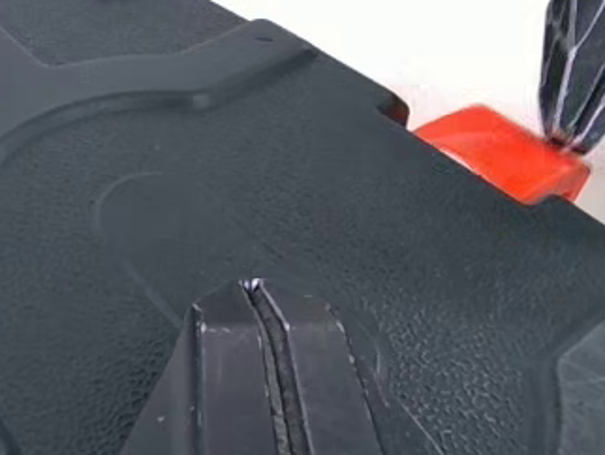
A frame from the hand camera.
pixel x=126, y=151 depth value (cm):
14
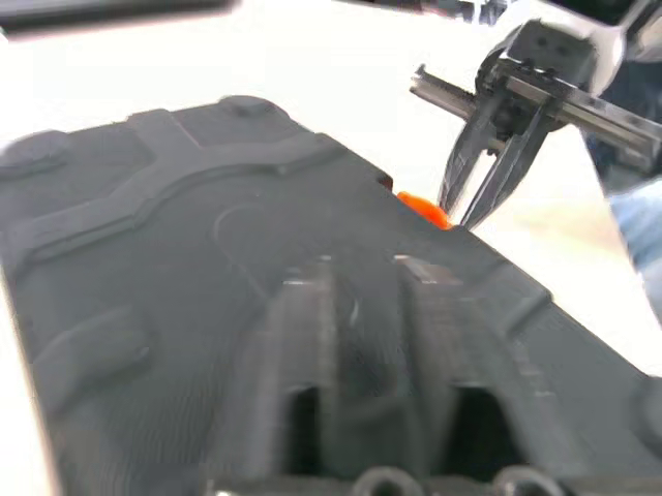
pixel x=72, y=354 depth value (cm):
10
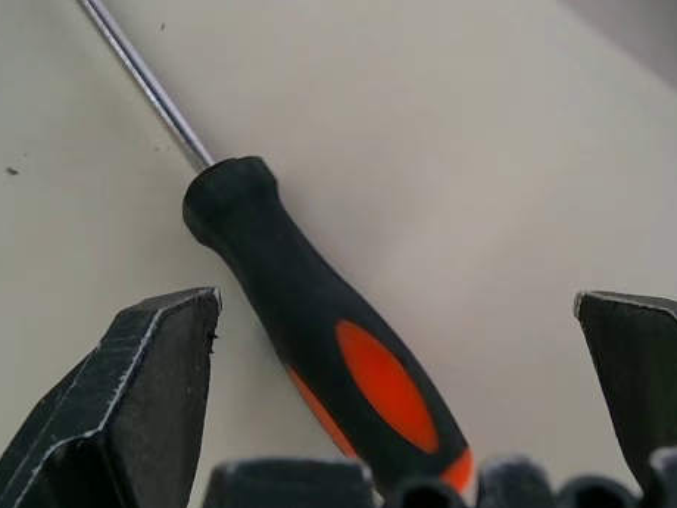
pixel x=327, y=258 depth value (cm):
15
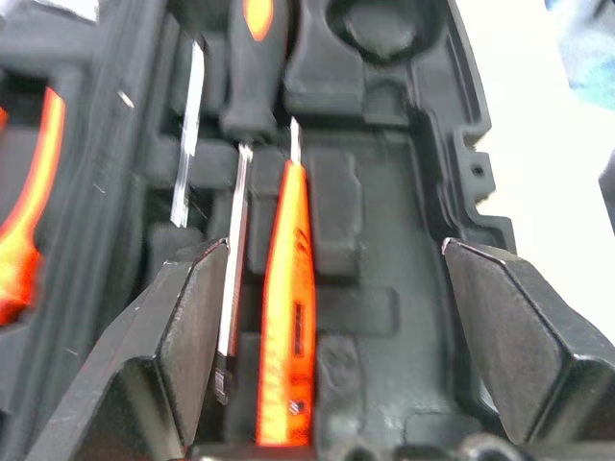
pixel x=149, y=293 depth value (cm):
10
